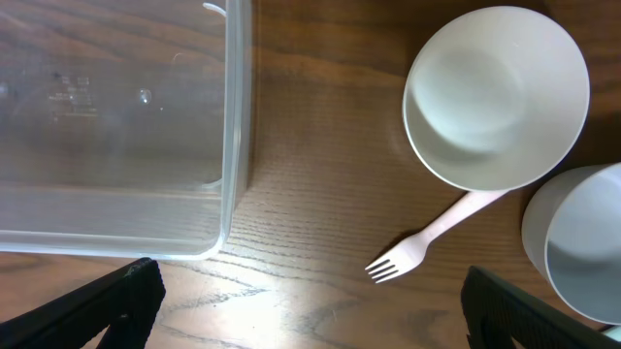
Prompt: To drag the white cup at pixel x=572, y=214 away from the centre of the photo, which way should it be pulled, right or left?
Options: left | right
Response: right

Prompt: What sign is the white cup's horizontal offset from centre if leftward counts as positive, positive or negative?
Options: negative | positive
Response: negative

